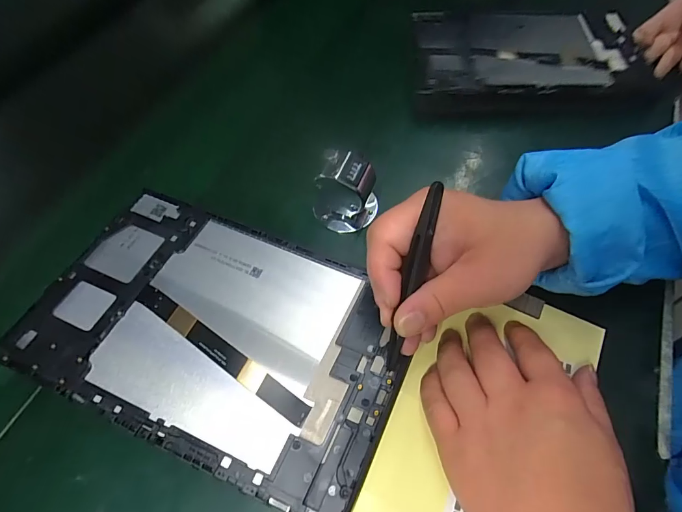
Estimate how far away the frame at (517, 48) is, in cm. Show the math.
Edges: (420, 52), (639, 54)
Actual size ~ 23.6 cm
Size in pixels = sqrt((639 - 420)**2 + (54 - 52)**2) = 219 px
Focal length ~ 380 px
Distance from the camera = focal length * actual size / size in pixels = 380 * 23.6 / 219 = 40.9 cm
